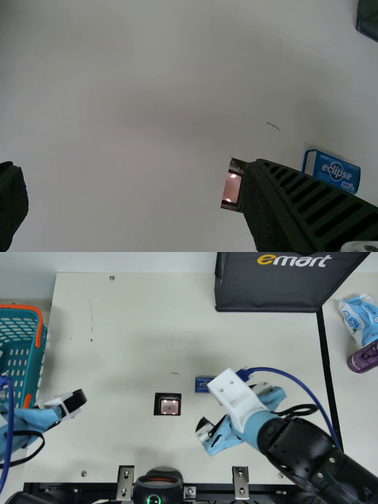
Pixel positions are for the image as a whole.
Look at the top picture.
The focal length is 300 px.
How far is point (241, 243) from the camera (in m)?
0.345
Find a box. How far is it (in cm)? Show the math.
Location: (338, 173)
Opposite edges: (304, 158), (358, 182)
Size in the image = sqrt((358 - 304)^2 + (182 - 158)^2) = 59 px
True size: about 7.7 cm
Distance = focal length * true size / size in the image = 300 * 7.7 / 59 = 39.2 cm
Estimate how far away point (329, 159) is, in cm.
37.3
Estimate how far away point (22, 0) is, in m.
0.289
